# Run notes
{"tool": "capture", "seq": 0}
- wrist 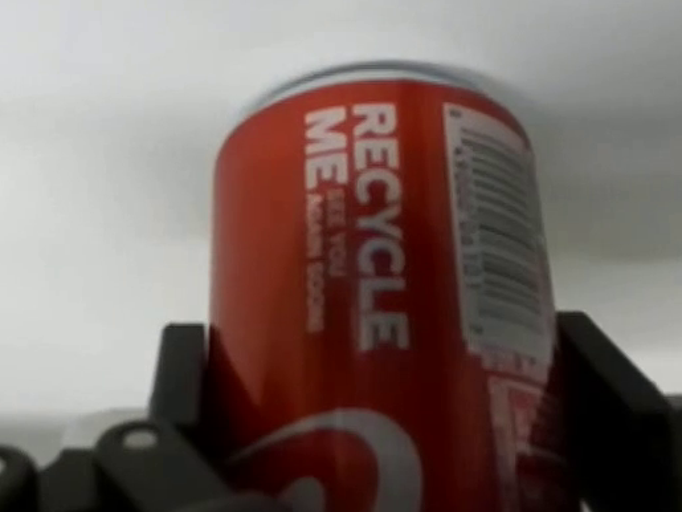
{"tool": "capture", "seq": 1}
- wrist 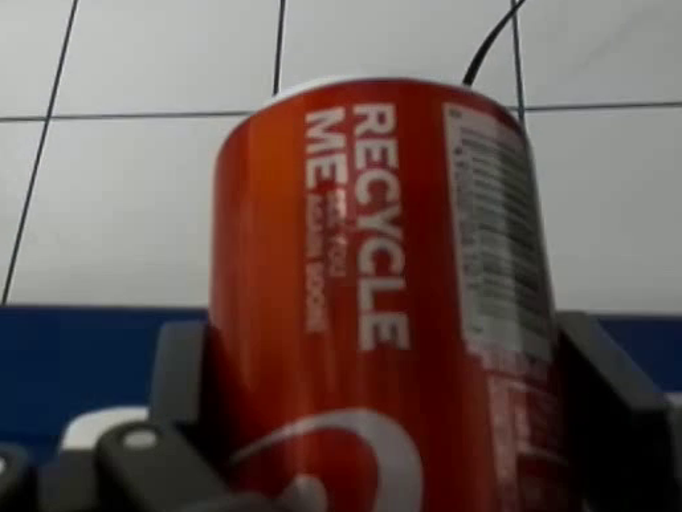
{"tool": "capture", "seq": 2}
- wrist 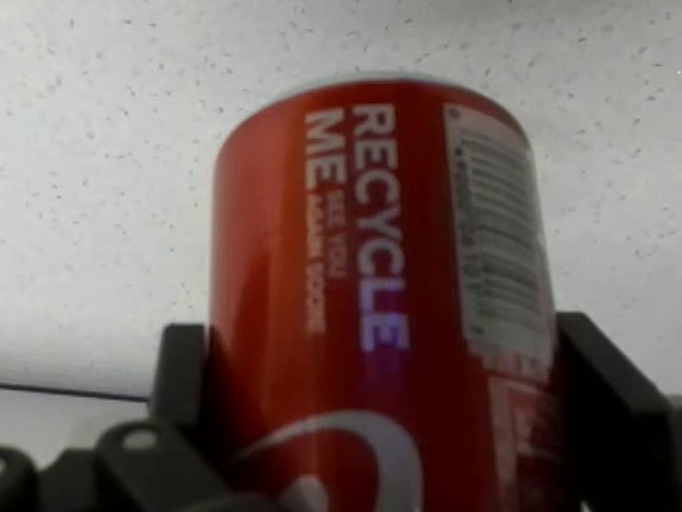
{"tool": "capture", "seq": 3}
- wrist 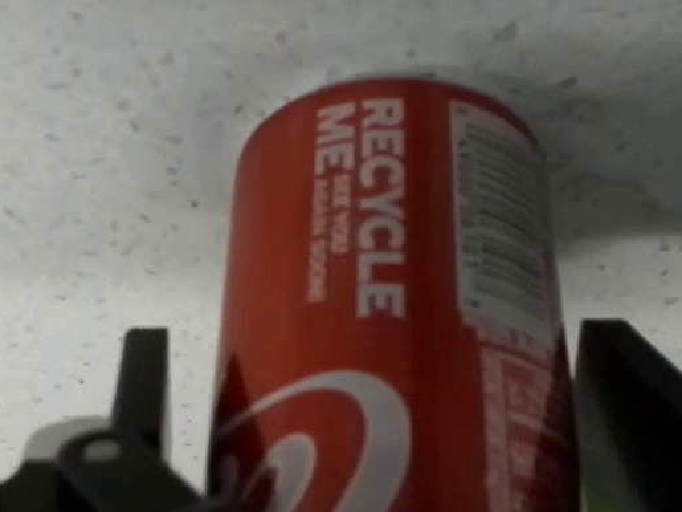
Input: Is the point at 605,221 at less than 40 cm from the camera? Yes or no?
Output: Yes.
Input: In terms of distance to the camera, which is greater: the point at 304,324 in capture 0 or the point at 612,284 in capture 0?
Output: The point at 612,284 in capture 0.
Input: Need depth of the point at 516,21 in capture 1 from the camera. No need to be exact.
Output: 86 cm.
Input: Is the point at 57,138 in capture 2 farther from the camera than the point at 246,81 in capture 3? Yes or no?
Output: Yes.
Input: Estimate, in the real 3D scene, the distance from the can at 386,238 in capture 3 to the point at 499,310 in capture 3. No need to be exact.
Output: 2 cm.
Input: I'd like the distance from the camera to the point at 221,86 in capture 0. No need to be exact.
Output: 16 cm.
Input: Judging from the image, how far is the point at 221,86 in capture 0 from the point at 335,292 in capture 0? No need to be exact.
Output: 5 cm.
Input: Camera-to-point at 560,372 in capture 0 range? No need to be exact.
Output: 15 cm.
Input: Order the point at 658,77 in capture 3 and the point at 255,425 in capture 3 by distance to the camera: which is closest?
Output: The point at 255,425 in capture 3.
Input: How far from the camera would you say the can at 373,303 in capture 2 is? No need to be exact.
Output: 14 cm.
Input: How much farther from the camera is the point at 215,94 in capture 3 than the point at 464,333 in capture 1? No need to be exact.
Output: 4 cm.
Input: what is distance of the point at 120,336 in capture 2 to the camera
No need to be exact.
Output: 53 cm.
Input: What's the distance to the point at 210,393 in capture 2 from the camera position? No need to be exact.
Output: 15 cm.
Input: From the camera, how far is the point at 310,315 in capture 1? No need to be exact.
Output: 14 cm.
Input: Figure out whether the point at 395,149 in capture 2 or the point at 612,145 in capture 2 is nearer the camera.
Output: The point at 395,149 in capture 2.
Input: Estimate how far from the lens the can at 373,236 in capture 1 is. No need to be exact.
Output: 14 cm.
